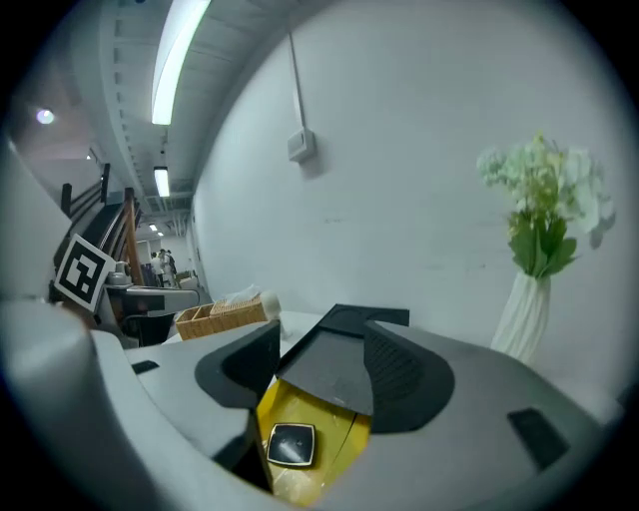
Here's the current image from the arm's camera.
In this photo, of the spot at x=207, y=257 and the spot at x=416, y=136, the one closer to the camera is the spot at x=416, y=136.
From the lens, the spot at x=343, y=360 is about 23.6 cm away.
The segment joining the spot at x=327, y=313 and the spot at x=360, y=260 has a length of 17.2 cm.
Measured from the camera, the spot at x=360, y=260 is 41.3 cm away.
